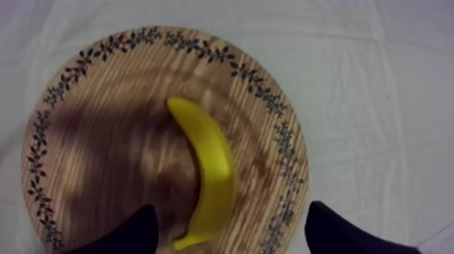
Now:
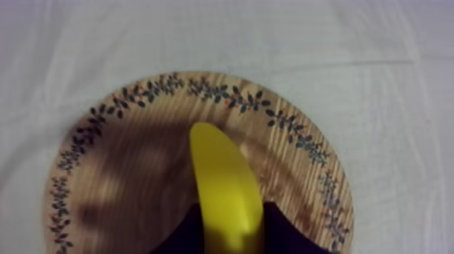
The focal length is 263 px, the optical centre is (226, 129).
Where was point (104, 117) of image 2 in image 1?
[90, 59]
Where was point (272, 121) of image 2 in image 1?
[235, 72]
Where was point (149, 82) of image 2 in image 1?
[133, 33]
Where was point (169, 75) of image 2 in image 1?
[150, 29]
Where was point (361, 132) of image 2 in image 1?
[320, 94]
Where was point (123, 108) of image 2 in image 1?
[108, 52]
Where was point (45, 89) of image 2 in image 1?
[41, 37]
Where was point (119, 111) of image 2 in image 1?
[104, 55]
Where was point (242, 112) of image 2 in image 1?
[209, 62]
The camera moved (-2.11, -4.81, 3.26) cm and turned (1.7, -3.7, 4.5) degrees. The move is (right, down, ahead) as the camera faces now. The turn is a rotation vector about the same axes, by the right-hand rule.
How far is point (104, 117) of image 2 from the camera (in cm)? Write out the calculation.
In image 1: (90, 59)
Lens distortion: too large to triangulate
Estimated depth ~ 24.4 cm
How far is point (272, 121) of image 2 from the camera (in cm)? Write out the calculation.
In image 1: (235, 72)
Lens distortion: small
Without the rotation = (235, 72) rotated by (-1.7, 3.7, -4.5) degrees = (248, 79)
Parallax in y = 79 - 121 = -42 px
Pixels from centre = 79 - 129 = -50 px
Depth = (focal length * move down - pixels from centre * move ahead) / parallax = (263 * (-4.81) - (-50) * 3.26) / (-42) = (-1265.03 - (-163)) / (-42) = -1102.03 / (-42) = 26.2 cm
